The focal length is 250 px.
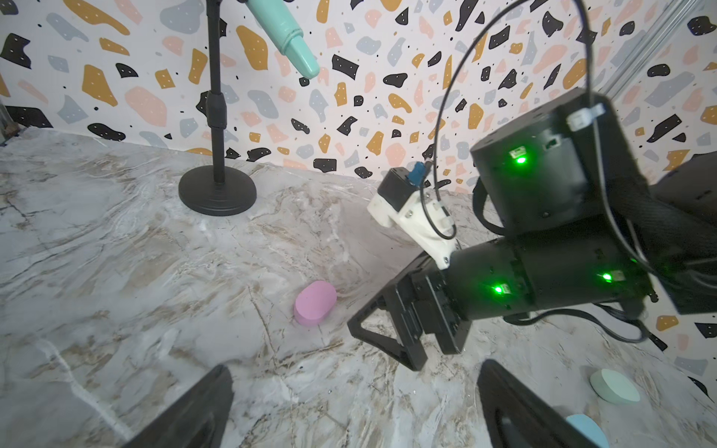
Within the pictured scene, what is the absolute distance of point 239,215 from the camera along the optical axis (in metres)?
0.403

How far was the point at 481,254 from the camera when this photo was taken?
7.72 inches

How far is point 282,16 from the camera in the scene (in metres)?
0.253

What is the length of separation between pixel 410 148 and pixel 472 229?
23.8 centimetres

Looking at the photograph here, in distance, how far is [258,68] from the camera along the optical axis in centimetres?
43.9

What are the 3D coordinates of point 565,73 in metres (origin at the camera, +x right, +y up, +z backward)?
(0.490, 0.348, -0.579)

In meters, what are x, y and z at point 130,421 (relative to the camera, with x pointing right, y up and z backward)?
(-0.187, -0.147, -0.207)

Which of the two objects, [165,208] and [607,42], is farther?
[607,42]

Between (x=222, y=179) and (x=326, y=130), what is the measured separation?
24.3cm

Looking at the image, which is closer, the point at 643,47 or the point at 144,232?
the point at 144,232

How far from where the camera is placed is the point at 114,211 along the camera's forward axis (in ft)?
1.109

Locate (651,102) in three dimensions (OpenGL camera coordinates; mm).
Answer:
(683, 283, -575)

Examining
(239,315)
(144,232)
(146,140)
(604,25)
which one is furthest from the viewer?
(604,25)

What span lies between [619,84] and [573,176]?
766mm

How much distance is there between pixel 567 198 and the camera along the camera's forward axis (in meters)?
0.141

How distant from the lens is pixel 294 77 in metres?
0.461

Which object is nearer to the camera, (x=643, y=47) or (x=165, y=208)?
(x=165, y=208)

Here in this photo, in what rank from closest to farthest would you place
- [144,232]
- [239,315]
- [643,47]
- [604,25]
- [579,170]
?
[579,170] → [239,315] → [144,232] → [604,25] → [643,47]

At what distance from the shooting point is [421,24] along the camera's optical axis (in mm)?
453

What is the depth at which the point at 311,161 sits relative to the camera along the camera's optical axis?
1.918 feet

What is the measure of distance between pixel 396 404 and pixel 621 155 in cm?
28.1

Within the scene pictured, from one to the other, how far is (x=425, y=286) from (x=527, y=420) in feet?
0.406

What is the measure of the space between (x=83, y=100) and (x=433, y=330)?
608mm
